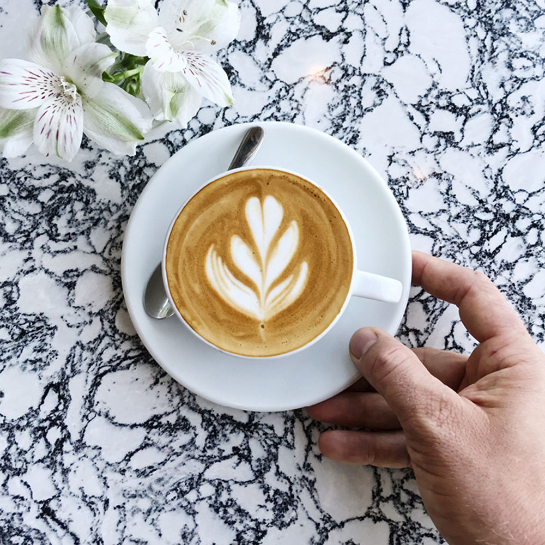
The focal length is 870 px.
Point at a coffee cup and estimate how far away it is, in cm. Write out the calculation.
Pixel: (265, 263)
Endpoints: (163, 247), (402, 288)
Apparent size = √((402 − 163)² + (288 − 247)²) = 242 px
True size ≈ 12.2 cm
Distance = focal length × true size ÷ apparent size = 870 × 12.2 ÷ 242 = 43.9 cm
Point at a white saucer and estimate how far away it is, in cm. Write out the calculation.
Pixel: (328, 350)
Endpoints: (204, 396), (331, 137)
Apparent size = √((331 − 204)² + (396 − 137)²) = 288 px
True size ≈ 15.2 cm
Distance = focal length × true size ÷ apparent size = 870 × 15.2 ÷ 288 = 45.9 cm
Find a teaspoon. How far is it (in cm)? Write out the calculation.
Pixel: (155, 280)
Endpoints: (147, 313), (260, 128)
Apparent size = √((260 − 147)² + (313 − 128)²) = 217 px
True size ≈ 11.3 cm
Distance = focal length × true size ÷ apparent size = 870 × 11.3 ÷ 217 = 45.3 cm
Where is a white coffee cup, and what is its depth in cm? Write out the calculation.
Pixel: (356, 287)
Endpoints: (163, 249), (401, 290)
Apparent size = √((401 − 163)² + (290 − 249)²) = 242 px
True size ≈ 12.0 cm
Distance = focal length × true size ÷ apparent size = 870 × 12.0 ÷ 242 = 43.1 cm
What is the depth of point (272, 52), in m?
0.49
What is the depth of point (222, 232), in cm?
43.7
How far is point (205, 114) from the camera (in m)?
0.48
